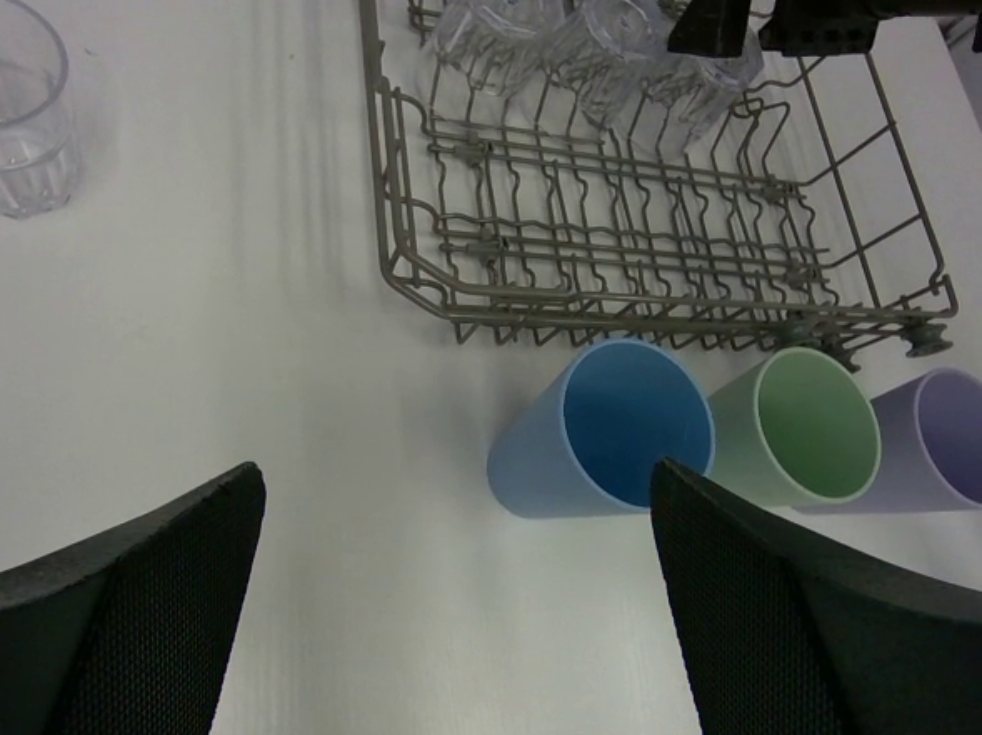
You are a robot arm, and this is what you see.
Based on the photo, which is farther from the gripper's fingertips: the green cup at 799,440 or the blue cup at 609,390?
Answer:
The green cup
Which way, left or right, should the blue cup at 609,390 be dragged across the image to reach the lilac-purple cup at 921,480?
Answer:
Right
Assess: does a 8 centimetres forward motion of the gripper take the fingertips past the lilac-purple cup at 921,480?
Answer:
No
